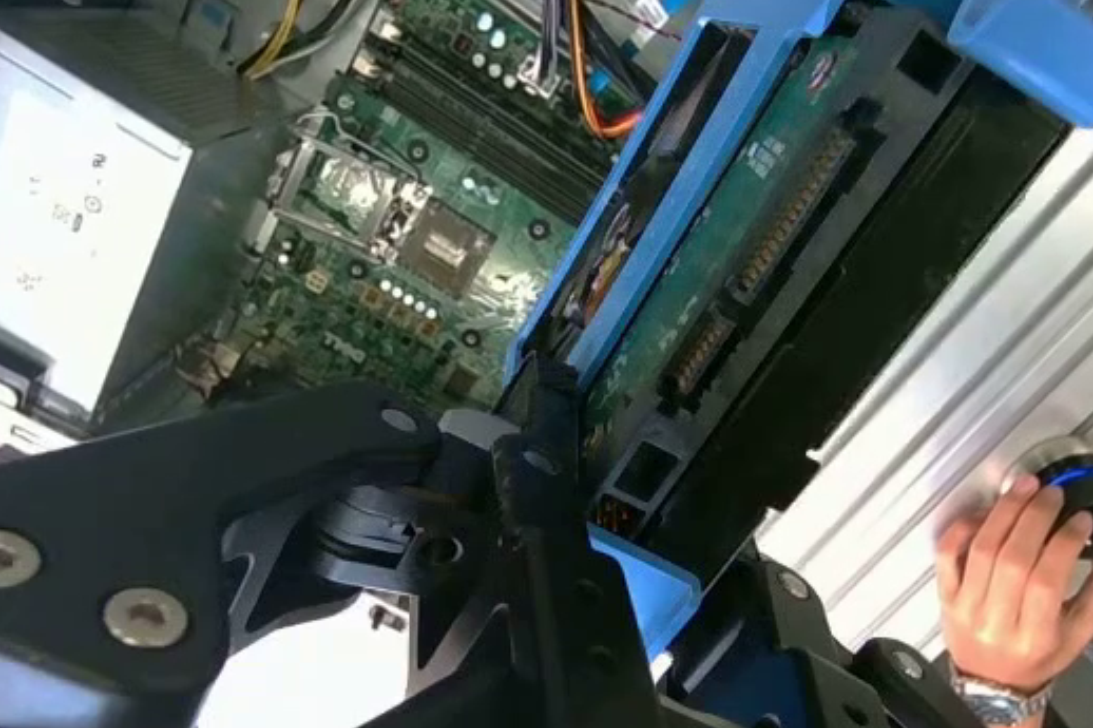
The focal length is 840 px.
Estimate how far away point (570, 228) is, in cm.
45.7
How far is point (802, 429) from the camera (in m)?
0.12
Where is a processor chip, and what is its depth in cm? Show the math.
Position in the image: (446, 250)
Edge pixels: (414, 230), (479, 268)
Apparent size = √((479 − 414)² + (268 − 230)²) = 75 px
True size ≈ 4.1 cm
Depth = focal length × true size / apparent size = 840 × 4.1 / 75 = 45.9 cm
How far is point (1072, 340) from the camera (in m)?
0.49
